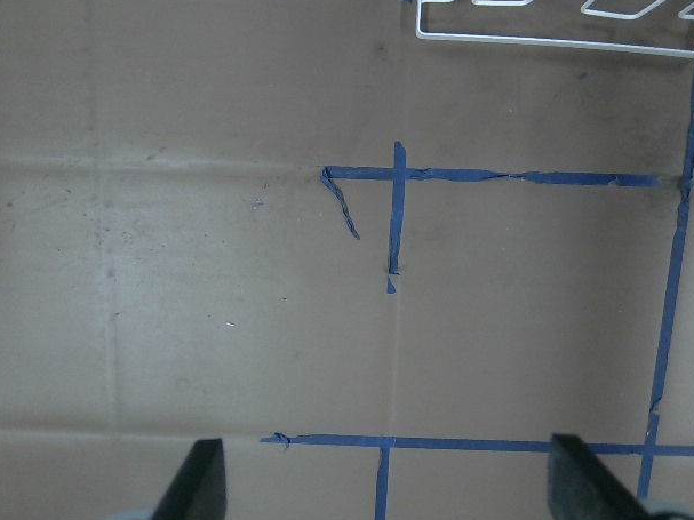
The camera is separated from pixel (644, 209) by 0.441 metres.
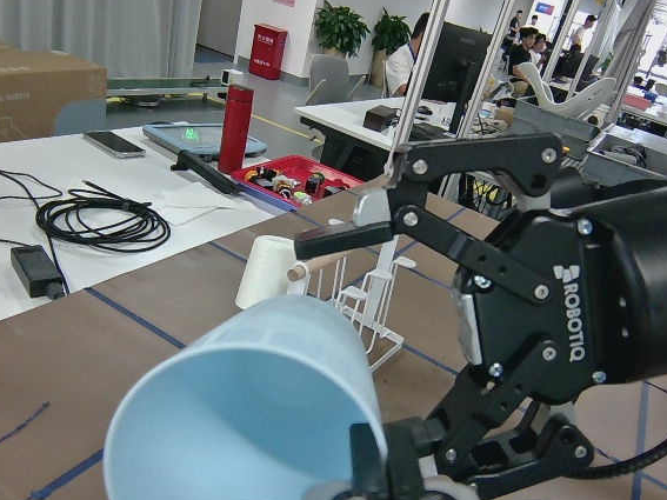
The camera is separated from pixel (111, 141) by 1.416 metres.
